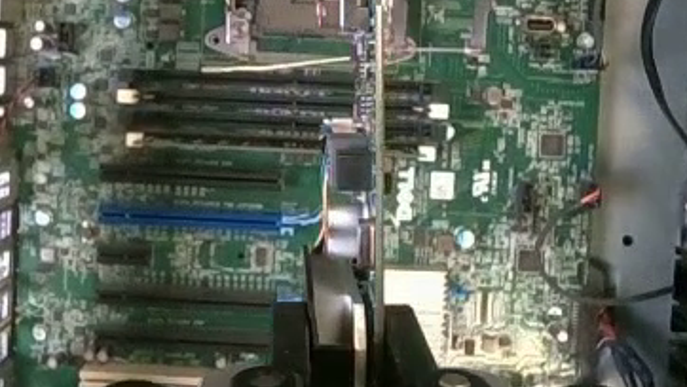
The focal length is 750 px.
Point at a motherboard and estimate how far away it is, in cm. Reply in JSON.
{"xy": [181, 65], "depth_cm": 37.0}
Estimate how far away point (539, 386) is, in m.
0.37
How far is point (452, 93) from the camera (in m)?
0.36
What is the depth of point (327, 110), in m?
0.36
